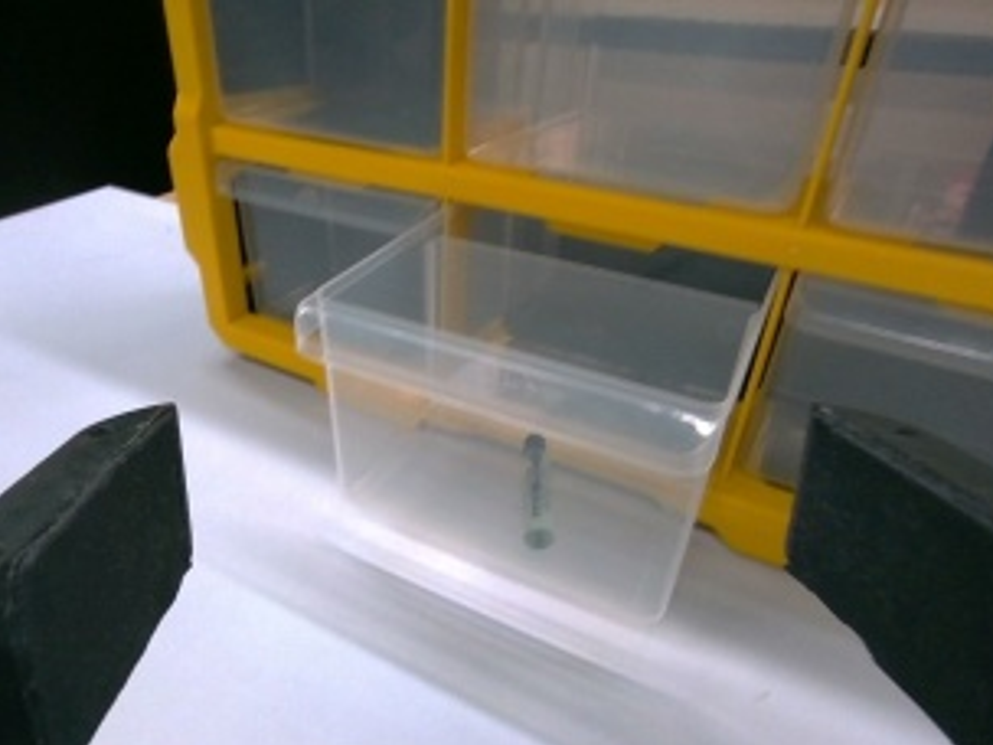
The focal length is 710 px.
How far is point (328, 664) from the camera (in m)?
0.220
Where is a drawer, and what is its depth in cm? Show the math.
Location: (520, 416)
Endpoints: (297, 333), (706, 469)
Span in pixels = sqrt((706 - 297)^2 + (469 - 333)^2) = 431 px
True span: about 11.3 cm
Distance = focal length * true span / span in pixels = 710 * 11.3 / 431 = 18.6 cm
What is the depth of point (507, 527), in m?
0.213
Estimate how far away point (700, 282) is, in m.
0.237
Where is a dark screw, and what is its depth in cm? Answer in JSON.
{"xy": [537, 491], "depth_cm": 19.7}
